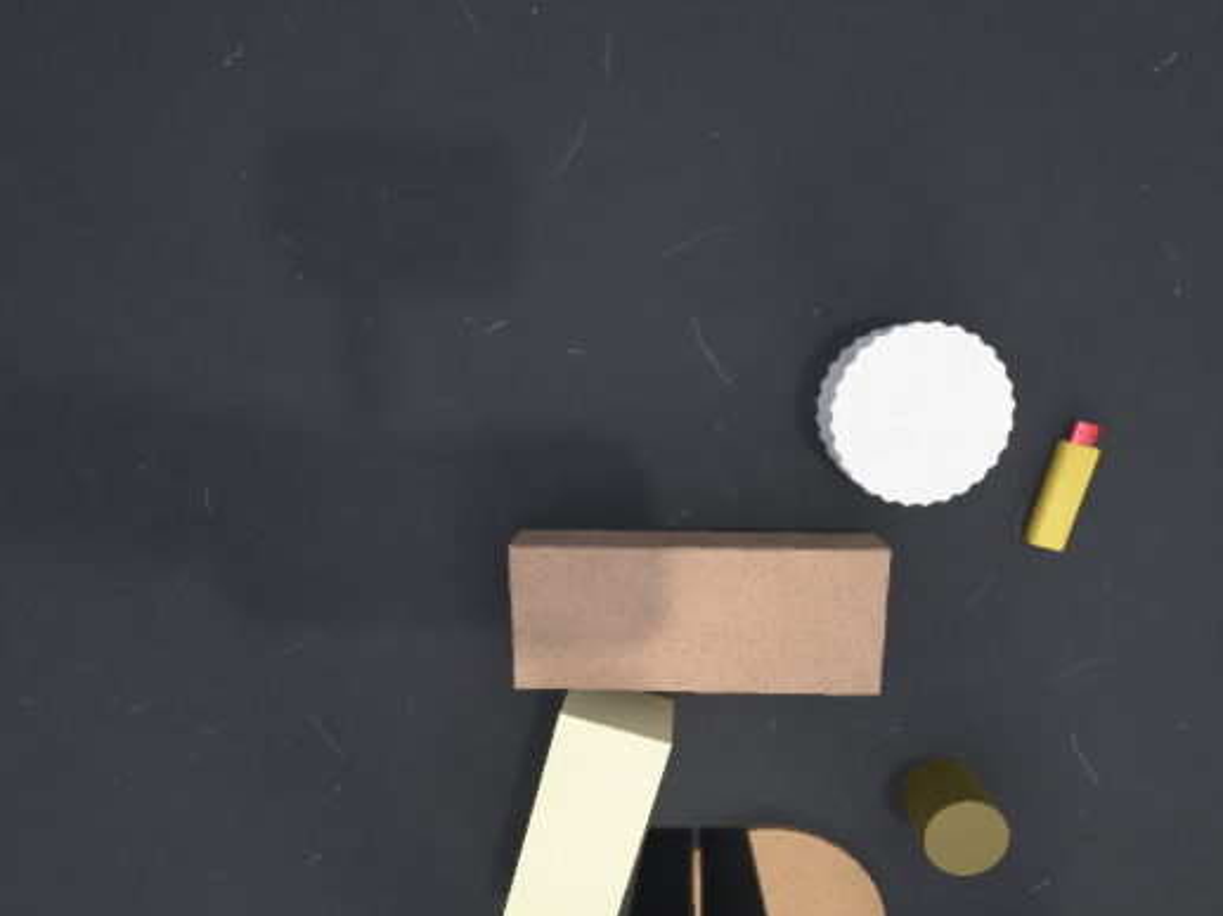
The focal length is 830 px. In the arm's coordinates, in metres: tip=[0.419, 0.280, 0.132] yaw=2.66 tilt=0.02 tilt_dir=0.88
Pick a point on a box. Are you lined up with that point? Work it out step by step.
Box: pixel (699, 611)
Going straight down, the gripper lands at: (695, 616)
Offset right in the image ≈ 0.001 m
Offset up in the image ≈ 0.002 m
Image right, in the arm's axes = (cos(yaw), sin(yaw)) = (cos(2.66), sin(2.66)) = (-0.886, 0.463)
Image up, in the arm's axes = (-sin(yaw), cos(yaw)) = (-0.463, -0.886)
Move = offset right × image right + offset up × image up = 0.001 × (-0.886, 0.463) + 0.002 × (-0.463, -0.886) = (-0.002, -0.001) m
New position = tip + move = (0.419, 0.280) + (-0.002, -0.001) = (0.417, 0.279) m
Distance to move = √((-0.002)² + (-0.001)²) = 0.002 m
Lined up (within 0.02 m)? 0.002 < 0.02, so yes
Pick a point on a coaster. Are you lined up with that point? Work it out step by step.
Coaster: pixel (812, 912)
Going straight down, the gripper lands at: (695, 616)
Offset right in the image ≈ 0.044 m
Offset up in the image ≈ -0.127 m
Image right, in the arm's axes = (cos(yaw), sin(yaw)) = (cos(2.66), sin(2.66)) = (-0.886, 0.463)
Image up, in the arm's axes = (-sin(yaw), cos(yaw)) = (-0.463, -0.886)
Move = offset right × image right + offset up × image up = 0.044 × (-0.886, 0.463) + (-0.127) × (-0.463, -0.886) = (0.020, 0.133) m
New position = tip + move = (0.419, 0.280) + (0.020, 0.133) = (0.439, 0.413) m
Distance to move = √(0.020² + 0.133²) = 0.134 m
Lined up (within 0.02 m)? 0.134 ≥ 0.02, so no
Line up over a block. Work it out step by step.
Block: pixel (585, 829)
Going straight down, the gripper lands at: (695, 616)
Offset right in the image ≈ -0.037 m
Offset up in the image ≈ -0.071 m
Image right, in the arm's axes = (cos(yaw), sin(yaw)) = (cos(2.66), sin(2.66)) = (-0.886, 0.463)
Image up, in the arm's axes = (-sin(yaw), cos(yaw)) = (-0.463, -0.886)
Move = offset right × image right + offset up × image up = -0.037 × (-0.886, 0.463) + (-0.071) × (-0.463, -0.886) = (0.066, 0.046) m
New position = tip + move = (0.419, 0.280) + (0.066, 0.046) = (0.485, 0.326) m
Distance to move = √(0.066² + 0.046²) = 0.080 m
Lined up to begin with (within 0.02 m)? 0.080 ≥ 0.02, so no
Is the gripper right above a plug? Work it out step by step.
Plug: pixel (1063, 488)
Going straight down, the gripper lands at: (695, 616)
Offset right in the image ≈ 0.120 m
Offset up in the image ≈ 0.038 m
Image right, in the arm's axes = (cos(yaw), sin(yaw)) = (cos(2.66), sin(2.66)) = (-0.886, 0.463)
Image up, in the arm's axes = (-sin(yaw), cos(yaw)) = (-0.463, -0.886)
Move = offset right × image right + offset up × image up = 0.120 × (-0.886, 0.463) + 0.038 × (-0.463, -0.886) = (-0.124, 0.022) m
New position = tip + move = (0.419, 0.280) + (-0.124, 0.022) = (0.295, 0.302) m
Distance to move = √((-0.124)² + 0.022²) = 0.126 m
Lined up (within 0.02 m)? 0.126 ≥ 0.02, so no
